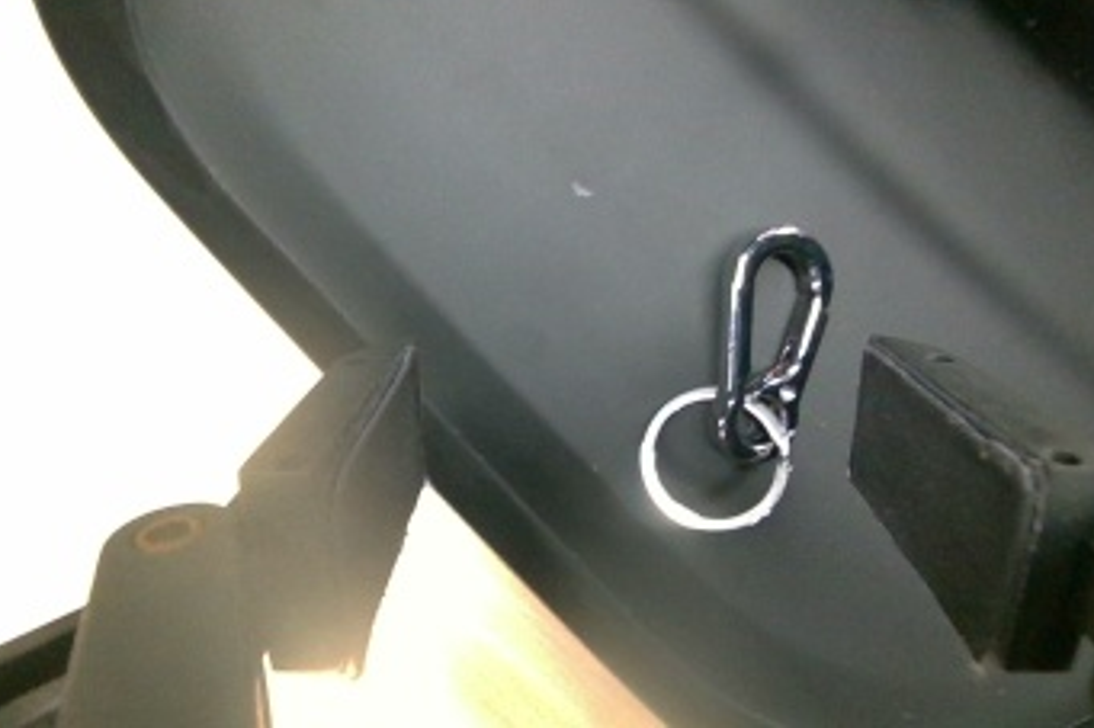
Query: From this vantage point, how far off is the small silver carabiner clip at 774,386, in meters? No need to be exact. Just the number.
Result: 0.15
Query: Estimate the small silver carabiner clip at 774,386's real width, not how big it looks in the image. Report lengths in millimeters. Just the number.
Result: 21
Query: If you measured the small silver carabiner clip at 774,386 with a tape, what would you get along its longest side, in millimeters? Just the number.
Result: 51
